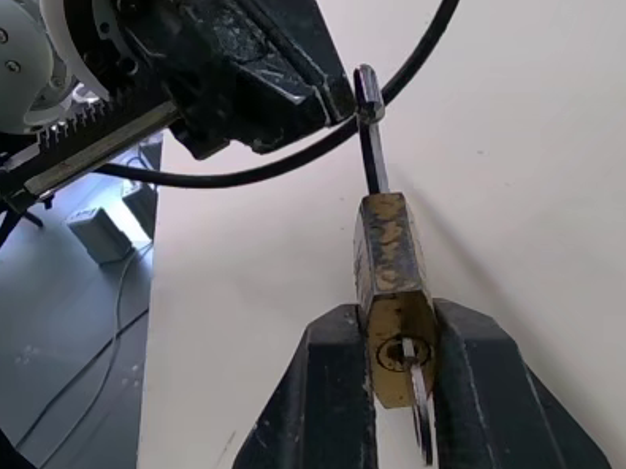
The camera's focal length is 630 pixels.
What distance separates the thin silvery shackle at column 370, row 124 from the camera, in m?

Roughly 0.118 m.

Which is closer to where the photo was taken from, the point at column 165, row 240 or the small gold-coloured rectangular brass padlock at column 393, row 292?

Going with the small gold-coloured rectangular brass padlock at column 393, row 292.

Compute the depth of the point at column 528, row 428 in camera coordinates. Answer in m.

Its depth is about 0.064 m.

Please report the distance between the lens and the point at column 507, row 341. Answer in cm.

Maybe 7.7 cm.

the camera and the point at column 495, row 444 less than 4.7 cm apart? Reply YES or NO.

NO.

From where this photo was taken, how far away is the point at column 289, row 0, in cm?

Maybe 11.9 cm.

